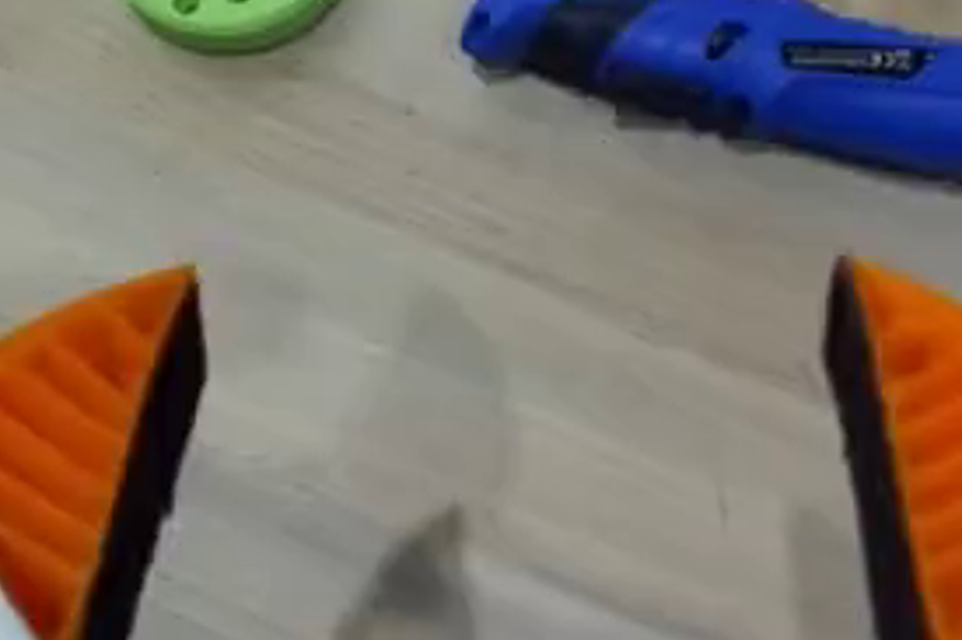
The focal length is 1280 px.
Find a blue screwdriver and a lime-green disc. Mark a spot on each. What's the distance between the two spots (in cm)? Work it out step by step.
Blue screwdriver: at (715, 54), depth ~ 43.1 cm
Lime-green disc: at (239, 8), depth ~ 45.9 cm
Difference in the image plane ~ 16.7 cm
Depth difference = 45.9 - 43.1 = 2.8 cm
Total distance = sqrt(difference in the image plane**2 + depth difference**2) = sqrt(16.7**2 + 2.8**2) = 16.9 cm
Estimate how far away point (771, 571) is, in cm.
41.4
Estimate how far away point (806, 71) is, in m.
0.427
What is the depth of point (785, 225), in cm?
45.2
